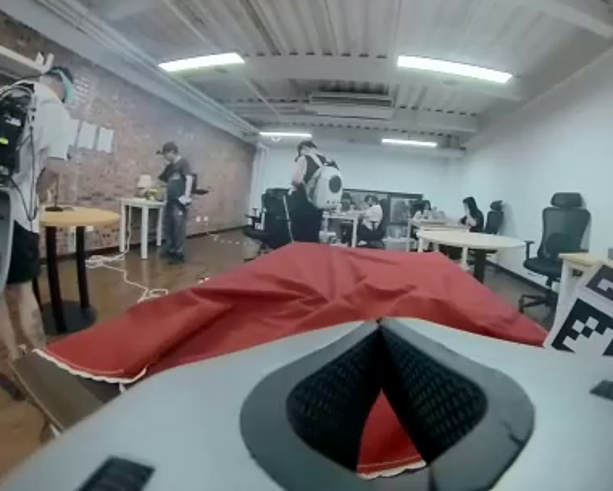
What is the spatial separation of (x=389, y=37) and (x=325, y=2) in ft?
2.866

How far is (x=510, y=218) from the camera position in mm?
2764

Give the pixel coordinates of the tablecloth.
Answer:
(294,289)

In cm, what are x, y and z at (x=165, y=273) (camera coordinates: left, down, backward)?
(165.5, 36.7, -290.1)

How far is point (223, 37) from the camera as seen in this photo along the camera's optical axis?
2547mm

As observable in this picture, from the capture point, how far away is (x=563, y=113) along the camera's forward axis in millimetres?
1409

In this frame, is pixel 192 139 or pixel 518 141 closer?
pixel 518 141

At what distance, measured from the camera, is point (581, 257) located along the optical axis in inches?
33.37

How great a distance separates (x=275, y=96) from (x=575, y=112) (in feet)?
15.745

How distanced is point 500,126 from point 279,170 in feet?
15.505

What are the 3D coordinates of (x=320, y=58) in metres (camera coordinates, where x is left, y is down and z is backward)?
(-0.042, -2.444, -2.692)

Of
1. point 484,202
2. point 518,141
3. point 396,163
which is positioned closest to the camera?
point 518,141

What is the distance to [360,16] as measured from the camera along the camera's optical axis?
1.837 m

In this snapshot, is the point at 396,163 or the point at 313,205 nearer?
the point at 313,205

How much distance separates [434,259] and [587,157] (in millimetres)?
2209

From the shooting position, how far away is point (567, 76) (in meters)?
1.171

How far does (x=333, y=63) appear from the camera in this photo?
8.774ft

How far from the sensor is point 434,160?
14.536 feet
